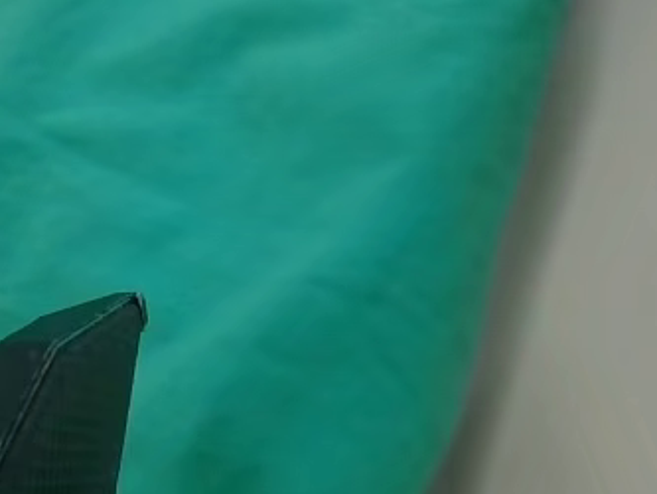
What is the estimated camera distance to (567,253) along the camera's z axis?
0.554ft

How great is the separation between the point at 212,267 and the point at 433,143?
5.2 centimetres

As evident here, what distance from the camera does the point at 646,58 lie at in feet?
0.651

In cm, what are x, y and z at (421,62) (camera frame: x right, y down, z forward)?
(2.1, -4.2, 17.6)

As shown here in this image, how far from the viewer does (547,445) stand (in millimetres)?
144

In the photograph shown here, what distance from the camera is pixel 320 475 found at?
0.125 m

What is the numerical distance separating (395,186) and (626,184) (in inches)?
2.36

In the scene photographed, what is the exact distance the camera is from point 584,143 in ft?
0.611

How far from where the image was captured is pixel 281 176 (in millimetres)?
164

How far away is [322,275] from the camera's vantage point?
0.137 metres

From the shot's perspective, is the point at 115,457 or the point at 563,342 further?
the point at 563,342

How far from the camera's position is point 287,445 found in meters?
0.122

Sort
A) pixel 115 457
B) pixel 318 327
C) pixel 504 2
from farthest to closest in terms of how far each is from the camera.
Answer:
1. pixel 504 2
2. pixel 318 327
3. pixel 115 457

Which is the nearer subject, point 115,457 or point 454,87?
point 115,457

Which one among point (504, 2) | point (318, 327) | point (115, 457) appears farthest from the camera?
point (504, 2)

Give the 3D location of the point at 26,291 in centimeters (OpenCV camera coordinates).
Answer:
(-6.8, 1.0, 17.5)

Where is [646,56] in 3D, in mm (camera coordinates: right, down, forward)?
(81, -49, 199)

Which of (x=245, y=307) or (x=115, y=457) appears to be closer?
(x=115, y=457)

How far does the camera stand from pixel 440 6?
0.602 ft

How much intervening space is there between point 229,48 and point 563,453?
0.124 m

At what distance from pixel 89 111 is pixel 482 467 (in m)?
0.129

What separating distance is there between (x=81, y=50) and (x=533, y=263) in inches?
5.27
